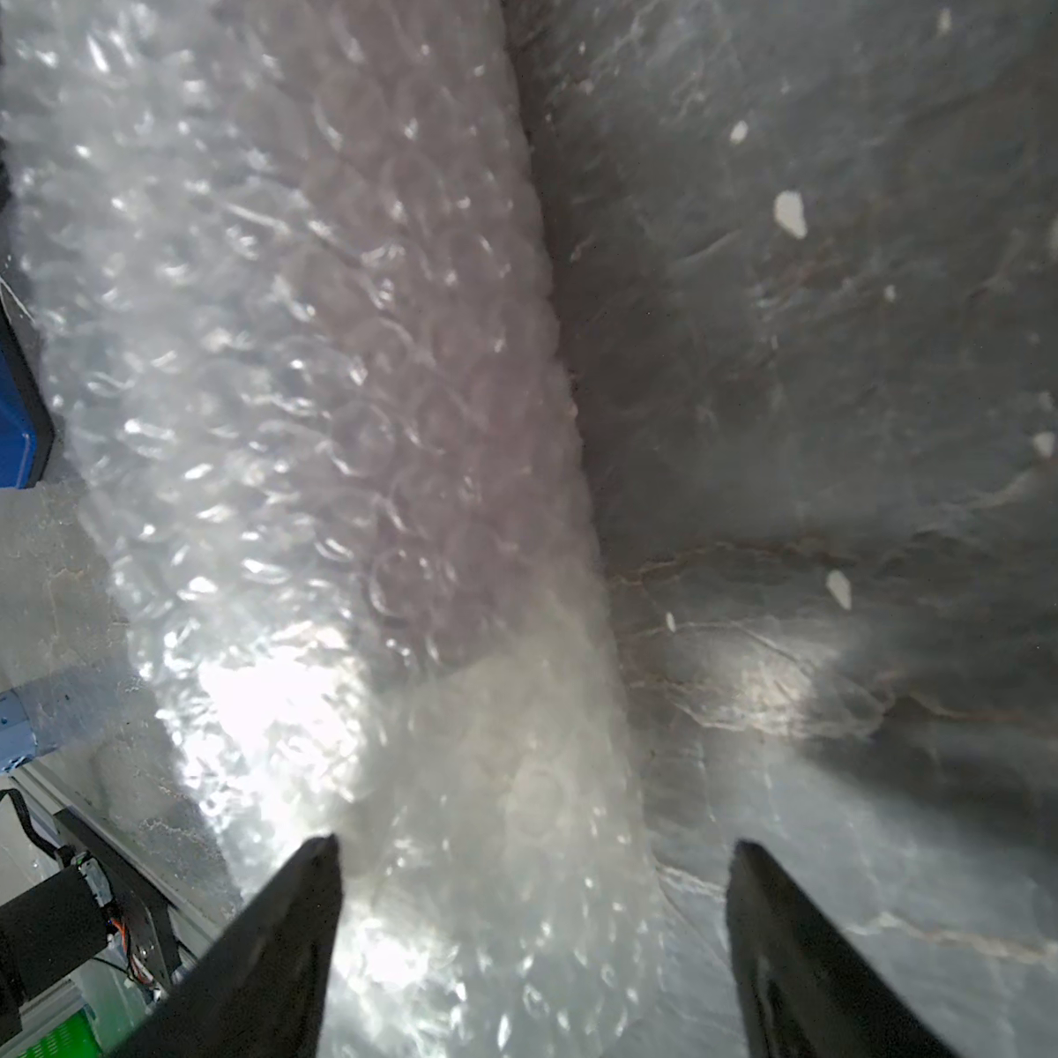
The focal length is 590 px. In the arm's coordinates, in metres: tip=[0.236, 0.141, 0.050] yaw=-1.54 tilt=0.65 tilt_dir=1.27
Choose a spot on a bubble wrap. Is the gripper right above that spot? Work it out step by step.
Bubble wrap: at (280, 222)
Spot straight below the gripper: (666, 733)
Error right in the image: about -0.037 m
Error up in the image: about 0.090 m
Image right, in the arm's axes = (cos(yaw), sin(yaw)) = (cos(-1.54), sin(-1.54)) = (0.031, -1.000)
Image up, in the arm's axes = (-sin(yaw), cos(yaw)) = (1.000, 0.031)
Move = error right * image right + error up * image up = -0.037 * (0.031, -1.000) + 0.090 * (1.000, 0.031) = (0.089, 0.040) m
Goal = tip + move = (0.236, 0.141) + (0.089, 0.040) = (0.325, 0.181) m
Distance to move = sqrt(0.089^2 + 0.040^2) = 0.098 m
Lined up (within 0.02 m)? 0.098 >= 0.02, so no
